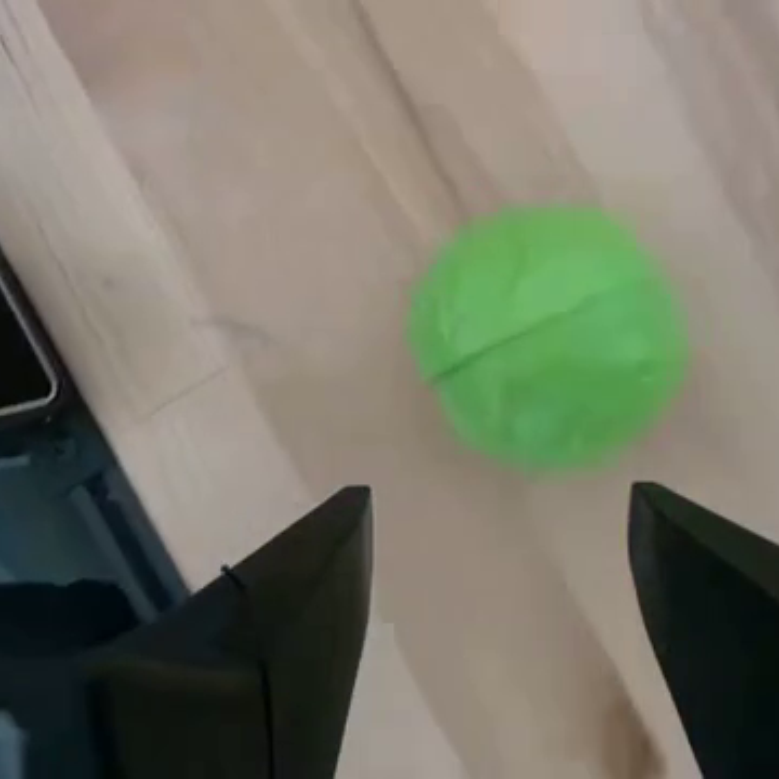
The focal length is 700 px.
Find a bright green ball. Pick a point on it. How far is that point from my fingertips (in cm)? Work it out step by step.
Where the fingertips would meet: pixel (498, 513), depth ≈ 10.9 cm
Bright green ball: pixel (546, 321), depth ≈ 11.5 cm
Ahead = object depth - fingertip depth = 11.5 - 10.9 = 0.6 cm
Right of the fingertips ≈ 0.8 cm
Down from the fingertips ≈ -3.0 cm
Distance = √(ahead² + right² + down²) = √(0.6² + 0.8² + (-3.0)²) = 3.2 cm
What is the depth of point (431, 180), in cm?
15.6
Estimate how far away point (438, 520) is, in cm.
16.7
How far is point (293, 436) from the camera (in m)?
0.172
